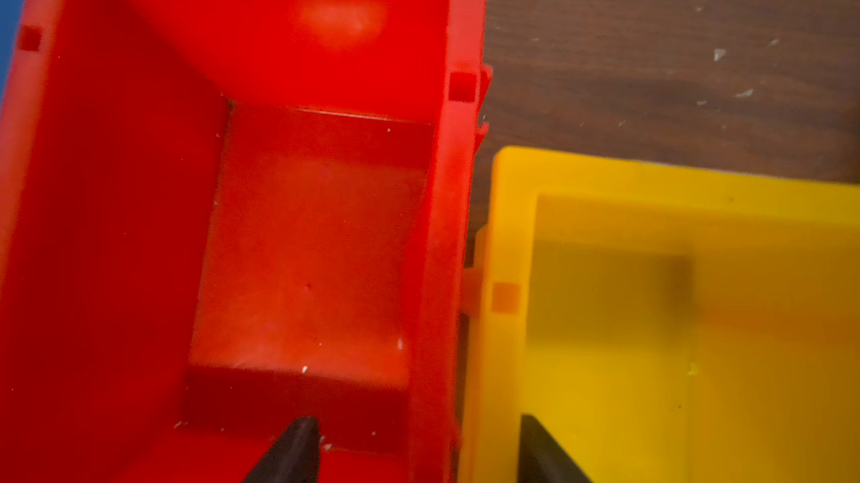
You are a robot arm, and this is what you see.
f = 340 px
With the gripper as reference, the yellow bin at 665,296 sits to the right.
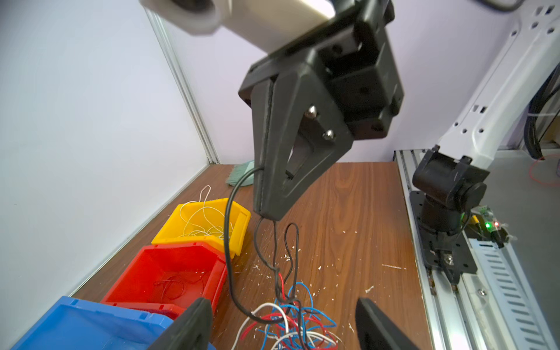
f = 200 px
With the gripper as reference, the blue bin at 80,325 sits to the left.
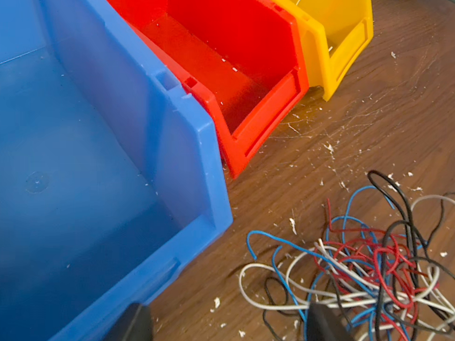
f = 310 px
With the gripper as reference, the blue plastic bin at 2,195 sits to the left.
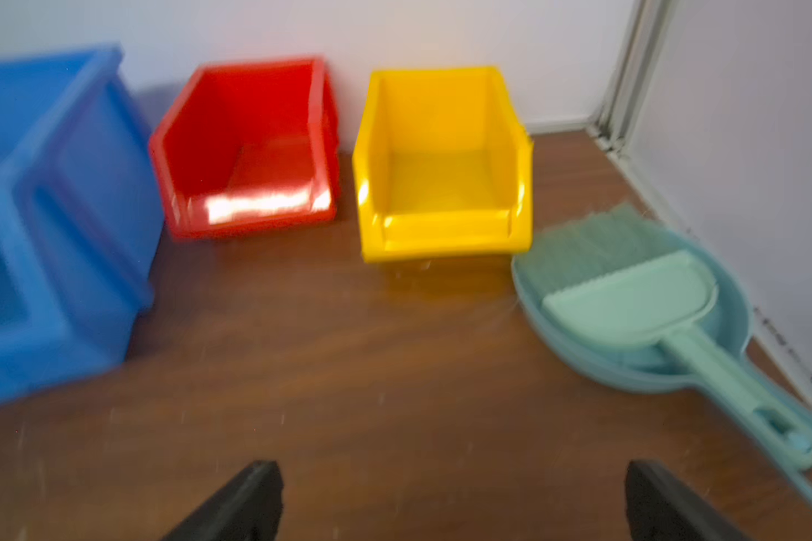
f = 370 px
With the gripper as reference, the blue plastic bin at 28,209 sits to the left.
